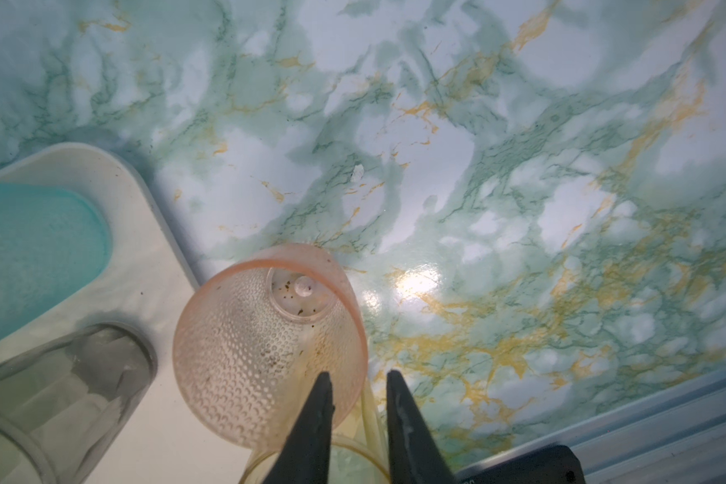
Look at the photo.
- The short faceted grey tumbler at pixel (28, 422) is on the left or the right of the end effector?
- Left
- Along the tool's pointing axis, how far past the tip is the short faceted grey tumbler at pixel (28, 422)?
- Approx. 0.8 cm
